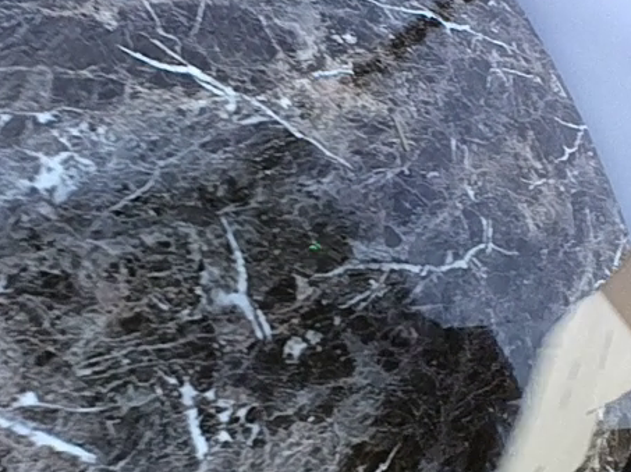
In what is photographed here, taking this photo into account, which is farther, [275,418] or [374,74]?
[374,74]

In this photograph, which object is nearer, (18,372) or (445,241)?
(18,372)

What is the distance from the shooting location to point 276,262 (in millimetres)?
273

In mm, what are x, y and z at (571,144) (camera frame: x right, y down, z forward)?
(350, -124, 580)

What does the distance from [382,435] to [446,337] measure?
0.090 m

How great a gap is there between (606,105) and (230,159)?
670mm

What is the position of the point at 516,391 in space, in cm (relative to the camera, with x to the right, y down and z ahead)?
(17.1, 12.8, 36.5)

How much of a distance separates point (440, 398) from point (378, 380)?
0.060m

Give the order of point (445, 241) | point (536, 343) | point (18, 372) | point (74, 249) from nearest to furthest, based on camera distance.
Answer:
point (18, 372), point (74, 249), point (445, 241), point (536, 343)

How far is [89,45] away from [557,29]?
73.2cm

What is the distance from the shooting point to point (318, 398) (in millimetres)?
262

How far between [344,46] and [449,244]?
17.7 cm

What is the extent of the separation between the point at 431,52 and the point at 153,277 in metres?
0.351

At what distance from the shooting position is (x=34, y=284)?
0.196 m

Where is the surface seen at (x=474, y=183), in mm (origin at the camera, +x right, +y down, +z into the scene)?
(141, -47, 407)

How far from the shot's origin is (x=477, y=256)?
0.379 meters

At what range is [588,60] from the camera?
0.660 meters

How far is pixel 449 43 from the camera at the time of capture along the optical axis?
46.8 centimetres

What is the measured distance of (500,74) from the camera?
1.685 ft

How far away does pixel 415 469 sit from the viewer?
285 millimetres

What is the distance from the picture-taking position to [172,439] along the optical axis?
0.211 metres

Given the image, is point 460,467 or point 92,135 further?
point 460,467

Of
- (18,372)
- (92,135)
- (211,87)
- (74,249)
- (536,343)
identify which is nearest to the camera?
(18,372)
